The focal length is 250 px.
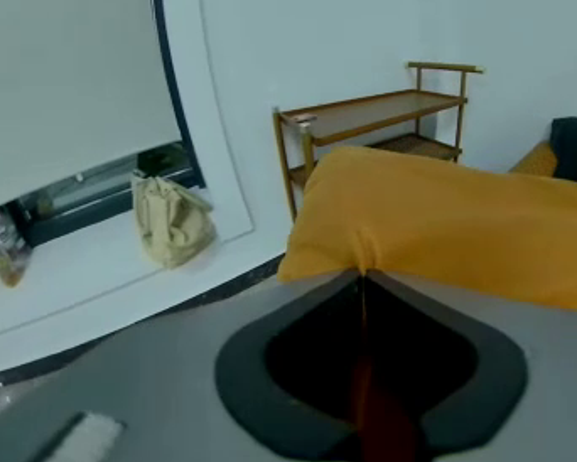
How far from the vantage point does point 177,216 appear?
74.9cm

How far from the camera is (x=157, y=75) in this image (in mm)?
706

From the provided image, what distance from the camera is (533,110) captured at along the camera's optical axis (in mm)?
580

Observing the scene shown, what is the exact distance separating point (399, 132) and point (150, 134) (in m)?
0.998

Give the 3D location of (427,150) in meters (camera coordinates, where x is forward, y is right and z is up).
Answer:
(0.885, 0.555, 0.306)

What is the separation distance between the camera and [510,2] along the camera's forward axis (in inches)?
16.58

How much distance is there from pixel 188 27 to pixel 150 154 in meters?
0.639

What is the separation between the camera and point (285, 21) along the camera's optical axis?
60.6 centimetres

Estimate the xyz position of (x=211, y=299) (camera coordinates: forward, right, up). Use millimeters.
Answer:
(1077, -305, -274)

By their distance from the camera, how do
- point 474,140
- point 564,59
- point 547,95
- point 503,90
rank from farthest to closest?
point 474,140 → point 503,90 → point 547,95 → point 564,59

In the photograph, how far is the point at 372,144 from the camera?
990 millimetres

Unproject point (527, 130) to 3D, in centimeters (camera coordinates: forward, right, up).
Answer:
(64.7, 91.2, 33.6)

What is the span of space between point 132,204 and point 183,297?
1.275ft

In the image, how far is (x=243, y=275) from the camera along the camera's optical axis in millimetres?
1085

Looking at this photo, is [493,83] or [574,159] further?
[493,83]

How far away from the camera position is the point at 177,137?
0.852 metres

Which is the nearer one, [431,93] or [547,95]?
[547,95]

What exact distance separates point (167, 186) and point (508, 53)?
129.5 cm

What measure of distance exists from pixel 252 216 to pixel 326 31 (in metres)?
0.698

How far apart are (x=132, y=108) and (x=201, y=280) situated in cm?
63.3

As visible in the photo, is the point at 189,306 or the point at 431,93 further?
the point at 189,306

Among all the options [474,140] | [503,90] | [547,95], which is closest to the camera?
[547,95]

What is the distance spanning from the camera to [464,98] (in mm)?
680
